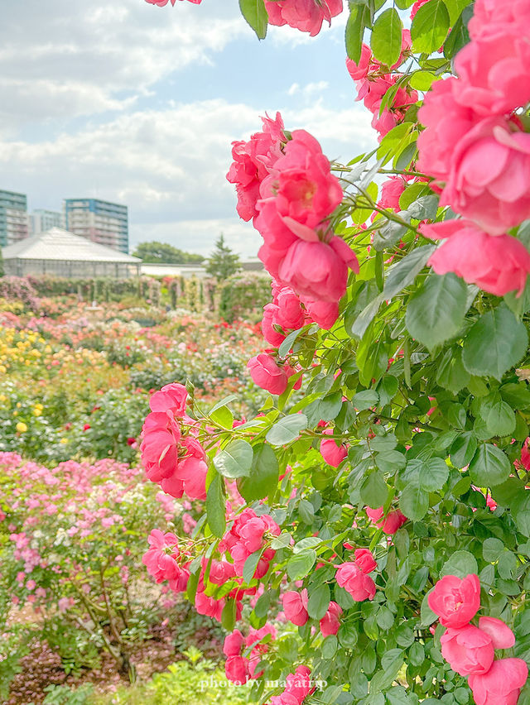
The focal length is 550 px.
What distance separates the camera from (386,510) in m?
0.76

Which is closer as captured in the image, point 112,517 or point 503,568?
point 503,568

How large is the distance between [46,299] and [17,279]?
3500 millimetres

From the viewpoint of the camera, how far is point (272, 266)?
36 cm

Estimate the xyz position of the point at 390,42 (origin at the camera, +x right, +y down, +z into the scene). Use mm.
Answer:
(145, -358, 637)

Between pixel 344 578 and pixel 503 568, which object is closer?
pixel 503 568

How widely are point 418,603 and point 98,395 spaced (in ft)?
14.8

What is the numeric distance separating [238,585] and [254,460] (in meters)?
0.46

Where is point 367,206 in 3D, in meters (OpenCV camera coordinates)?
(0.07, -0.10, 0.40)

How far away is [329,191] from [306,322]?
46 cm

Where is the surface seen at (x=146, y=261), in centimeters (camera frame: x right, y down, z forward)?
(-878, -674, 4106)

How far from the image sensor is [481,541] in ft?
2.37

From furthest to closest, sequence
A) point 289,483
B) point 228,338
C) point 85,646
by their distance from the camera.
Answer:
point 228,338 → point 85,646 → point 289,483

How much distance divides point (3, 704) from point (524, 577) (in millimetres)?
2762

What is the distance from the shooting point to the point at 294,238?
1.14ft

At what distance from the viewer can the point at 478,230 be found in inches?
10.2

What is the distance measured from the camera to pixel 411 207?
1.83ft

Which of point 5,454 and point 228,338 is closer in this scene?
point 5,454

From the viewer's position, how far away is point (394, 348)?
2.10 feet

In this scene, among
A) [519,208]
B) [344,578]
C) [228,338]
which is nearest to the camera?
[519,208]

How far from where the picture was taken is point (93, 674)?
9.02 ft

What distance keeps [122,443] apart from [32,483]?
4.86 feet

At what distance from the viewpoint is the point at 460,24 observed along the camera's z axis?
536mm
